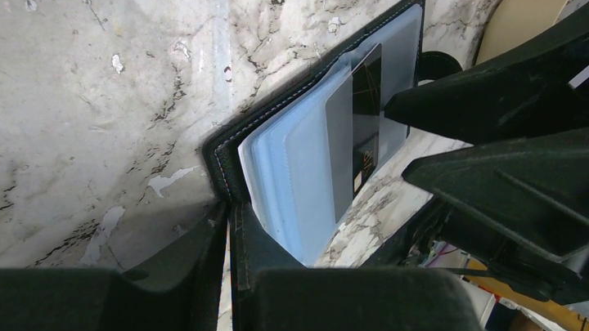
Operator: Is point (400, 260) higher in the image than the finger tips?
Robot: No.
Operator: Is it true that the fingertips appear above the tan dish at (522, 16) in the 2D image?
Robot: No.
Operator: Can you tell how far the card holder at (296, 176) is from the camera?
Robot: About 154 mm.
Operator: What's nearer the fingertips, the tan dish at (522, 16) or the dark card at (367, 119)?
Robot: Nearer: the dark card
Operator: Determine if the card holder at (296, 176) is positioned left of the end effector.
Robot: no
